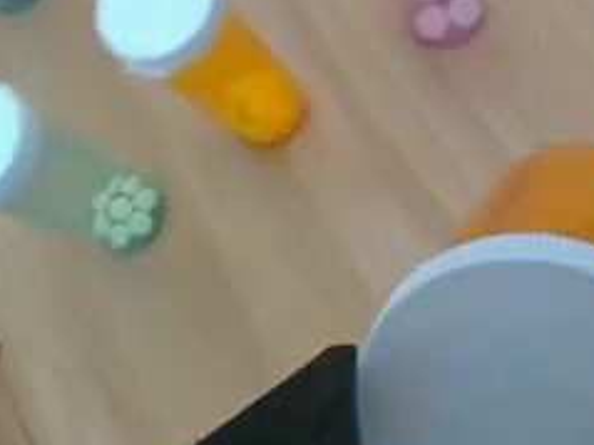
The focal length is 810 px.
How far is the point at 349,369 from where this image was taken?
10.0 cm

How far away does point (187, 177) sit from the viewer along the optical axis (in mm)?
229

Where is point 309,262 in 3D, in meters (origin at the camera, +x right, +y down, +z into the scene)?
(0.004, 0.010, 0.209)

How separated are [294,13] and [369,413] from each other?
0.514 ft

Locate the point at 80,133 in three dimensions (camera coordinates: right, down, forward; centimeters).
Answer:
(-6.1, -2.6, 24.6)

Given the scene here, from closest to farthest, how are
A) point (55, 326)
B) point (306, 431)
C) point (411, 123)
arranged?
point (306, 431) < point (411, 123) < point (55, 326)

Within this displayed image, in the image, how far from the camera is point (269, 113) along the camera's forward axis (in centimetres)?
20.9

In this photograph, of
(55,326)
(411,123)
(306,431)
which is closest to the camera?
(306,431)

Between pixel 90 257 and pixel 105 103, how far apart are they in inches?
1.79

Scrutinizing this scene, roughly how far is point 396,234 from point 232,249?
0.147ft

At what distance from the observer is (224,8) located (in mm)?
172

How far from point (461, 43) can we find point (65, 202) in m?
0.11

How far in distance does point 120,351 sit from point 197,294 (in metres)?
0.03

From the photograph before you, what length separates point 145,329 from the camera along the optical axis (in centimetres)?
22.2

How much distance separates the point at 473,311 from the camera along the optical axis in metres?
0.09

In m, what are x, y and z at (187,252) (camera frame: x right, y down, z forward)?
(-0.028, 0.008, 0.223)

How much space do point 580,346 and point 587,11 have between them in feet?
0.45

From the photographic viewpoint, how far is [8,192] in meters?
0.18

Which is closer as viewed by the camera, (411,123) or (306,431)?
(306,431)

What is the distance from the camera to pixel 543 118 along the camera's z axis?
0.642 feet

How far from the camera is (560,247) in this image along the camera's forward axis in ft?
0.28

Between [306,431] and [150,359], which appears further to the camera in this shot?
[150,359]
